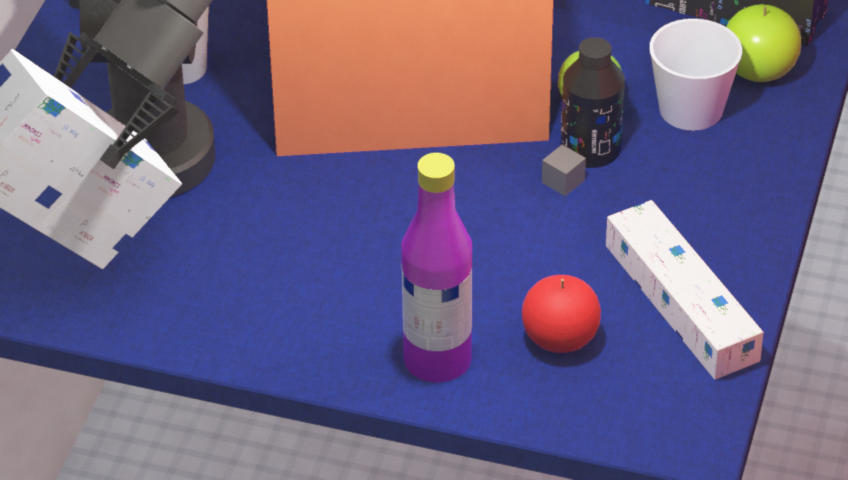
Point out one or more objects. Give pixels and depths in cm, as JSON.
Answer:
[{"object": "cup", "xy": [694, 71], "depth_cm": 266.9}, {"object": "bottle", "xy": [437, 279], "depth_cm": 231.9}]

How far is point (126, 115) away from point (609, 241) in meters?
0.460

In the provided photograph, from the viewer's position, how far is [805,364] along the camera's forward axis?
3.526 metres

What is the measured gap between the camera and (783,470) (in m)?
3.399

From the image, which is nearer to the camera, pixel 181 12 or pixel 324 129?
pixel 181 12

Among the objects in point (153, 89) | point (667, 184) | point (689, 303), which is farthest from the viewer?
point (667, 184)

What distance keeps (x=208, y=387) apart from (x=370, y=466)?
1010 millimetres

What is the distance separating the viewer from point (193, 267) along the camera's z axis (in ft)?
8.245

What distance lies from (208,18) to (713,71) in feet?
1.678

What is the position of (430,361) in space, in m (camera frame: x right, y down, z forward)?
(0.006, 0.106, 2.391)

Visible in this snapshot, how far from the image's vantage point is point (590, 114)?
255.7cm

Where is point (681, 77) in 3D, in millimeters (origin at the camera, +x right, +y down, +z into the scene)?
(242, -152, 2581)

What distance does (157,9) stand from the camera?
6.910 ft

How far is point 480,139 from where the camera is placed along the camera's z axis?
8.611 feet

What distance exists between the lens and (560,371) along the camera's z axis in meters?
2.417

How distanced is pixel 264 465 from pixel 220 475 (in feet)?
0.184

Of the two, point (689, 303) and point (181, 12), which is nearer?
point (181, 12)

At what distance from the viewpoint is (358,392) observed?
7.877ft
